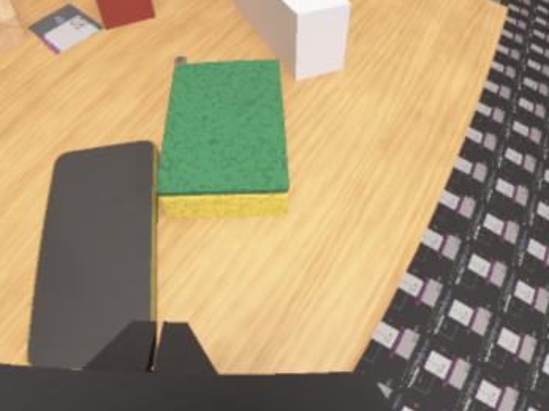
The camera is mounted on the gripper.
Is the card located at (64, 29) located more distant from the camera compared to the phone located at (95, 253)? Yes
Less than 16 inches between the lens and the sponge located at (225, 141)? Yes
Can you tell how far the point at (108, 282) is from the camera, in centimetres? 23.3
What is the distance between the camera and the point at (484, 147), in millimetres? 1331
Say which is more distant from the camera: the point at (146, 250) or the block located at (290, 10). block located at (290, 10)
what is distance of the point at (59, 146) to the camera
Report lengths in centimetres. 30.1
